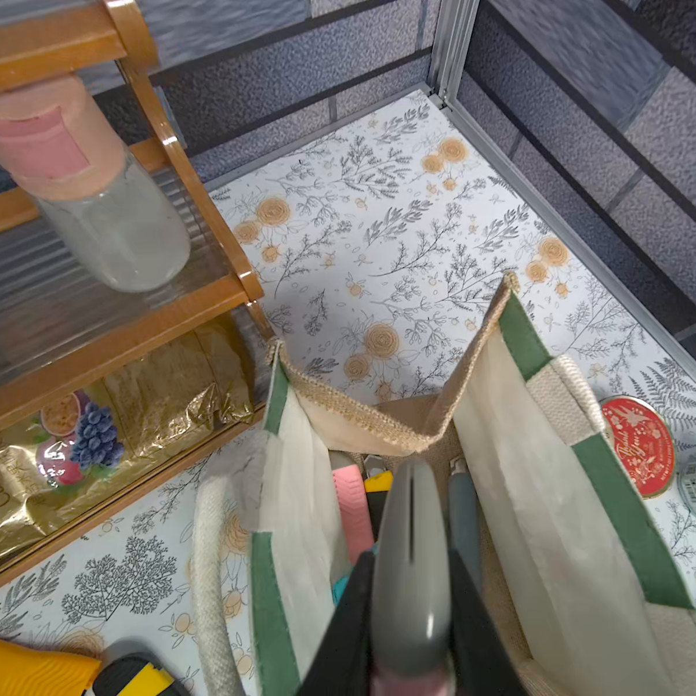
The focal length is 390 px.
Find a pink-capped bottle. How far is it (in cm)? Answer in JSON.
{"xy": [44, 129], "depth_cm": 16.4}
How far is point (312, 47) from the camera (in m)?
0.465
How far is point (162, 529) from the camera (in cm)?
34.8
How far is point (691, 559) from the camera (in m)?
0.410
